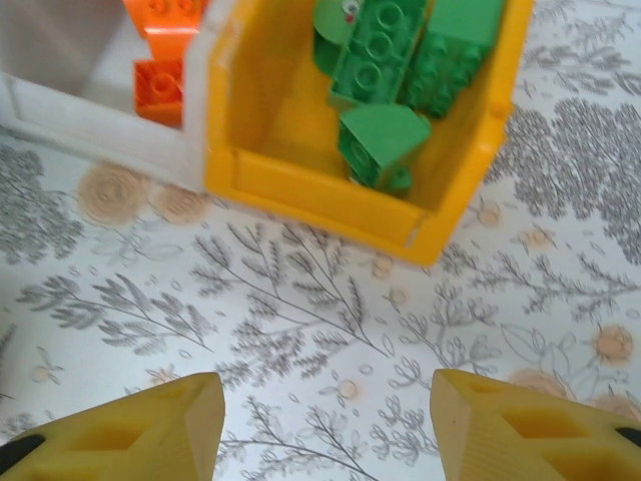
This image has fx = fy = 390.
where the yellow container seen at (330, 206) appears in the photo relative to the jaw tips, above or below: above
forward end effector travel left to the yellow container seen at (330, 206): 0.104 m
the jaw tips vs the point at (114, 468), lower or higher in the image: higher
